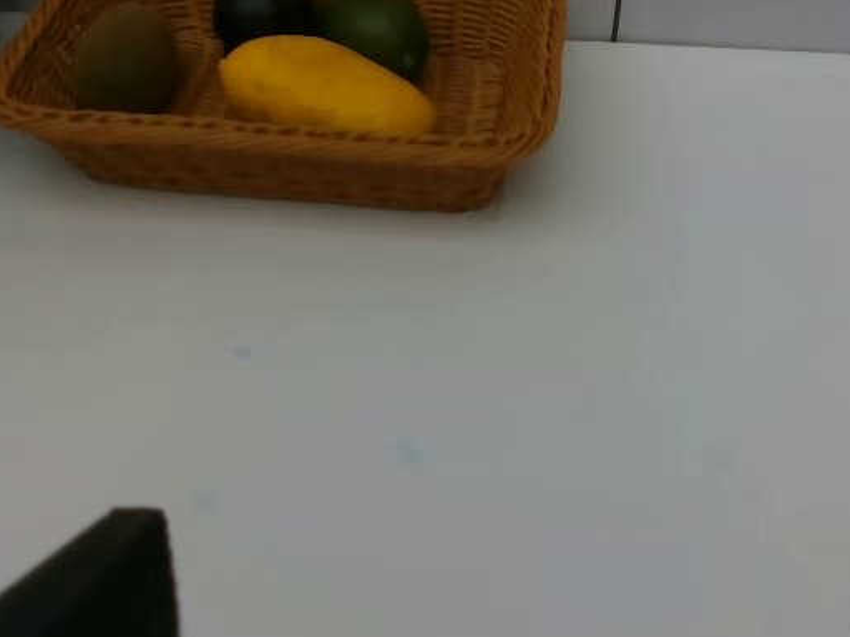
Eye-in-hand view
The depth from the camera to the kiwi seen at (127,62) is 55.4 centimetres.
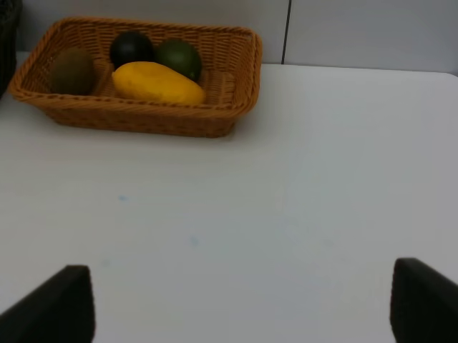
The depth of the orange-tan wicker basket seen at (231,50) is 64.6 centimetres.
